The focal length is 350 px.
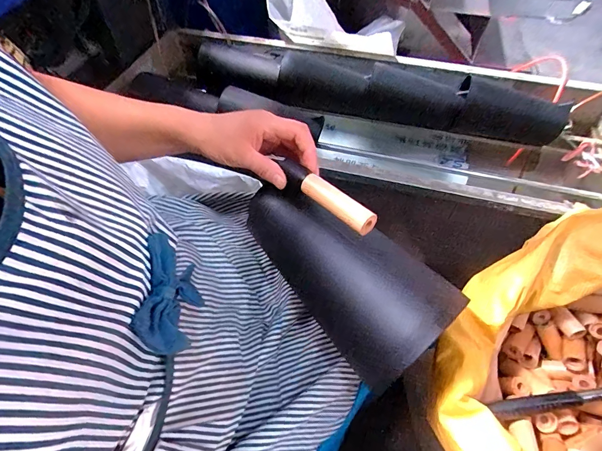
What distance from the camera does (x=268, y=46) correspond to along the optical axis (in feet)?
3.862

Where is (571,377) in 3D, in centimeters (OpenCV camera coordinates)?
(32.9, 18.4, 42.6)

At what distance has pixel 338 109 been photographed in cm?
102.7

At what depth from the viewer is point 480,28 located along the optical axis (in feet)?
7.266

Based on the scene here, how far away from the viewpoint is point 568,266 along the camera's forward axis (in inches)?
15.98

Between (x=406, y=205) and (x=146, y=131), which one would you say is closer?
(x=146, y=131)

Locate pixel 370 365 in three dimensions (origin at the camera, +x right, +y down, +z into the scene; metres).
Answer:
(0.071, 0.142, 0.357)

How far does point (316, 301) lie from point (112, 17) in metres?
1.071

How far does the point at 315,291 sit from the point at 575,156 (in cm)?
78.8

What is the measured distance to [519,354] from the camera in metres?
0.432

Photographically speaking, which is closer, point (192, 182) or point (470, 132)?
point (192, 182)

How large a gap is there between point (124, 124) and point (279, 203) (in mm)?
196

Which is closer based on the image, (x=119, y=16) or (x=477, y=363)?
(x=477, y=363)

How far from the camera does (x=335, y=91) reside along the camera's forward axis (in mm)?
1031

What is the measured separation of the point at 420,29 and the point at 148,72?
1.994 m

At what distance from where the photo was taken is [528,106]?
0.829m

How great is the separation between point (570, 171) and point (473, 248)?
1.147 ft

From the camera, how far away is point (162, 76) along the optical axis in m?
1.077

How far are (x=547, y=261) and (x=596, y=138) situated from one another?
0.653 metres

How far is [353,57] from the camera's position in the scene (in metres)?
1.076

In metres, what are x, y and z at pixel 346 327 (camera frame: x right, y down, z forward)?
(0.050, 0.111, 0.382)

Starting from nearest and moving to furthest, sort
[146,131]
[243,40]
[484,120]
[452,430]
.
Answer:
[452,430]
[146,131]
[484,120]
[243,40]

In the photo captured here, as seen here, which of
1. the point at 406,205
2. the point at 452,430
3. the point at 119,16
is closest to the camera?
the point at 452,430
